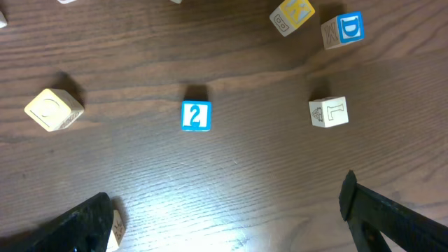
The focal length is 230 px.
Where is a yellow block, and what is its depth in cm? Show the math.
Pixel: (54, 109)
Opposite edges: (39, 124), (69, 94)
Apparent span = sqrt((69 - 39)**2 + (124 - 94)**2) = 42 px
Physical span ~ 3.9 cm
Distance = focal length * physical span / apparent span = 230 * 3.9 / 42 = 21.4 cm
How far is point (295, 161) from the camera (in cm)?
28.5
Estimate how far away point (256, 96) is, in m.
0.269
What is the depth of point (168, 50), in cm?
24.8
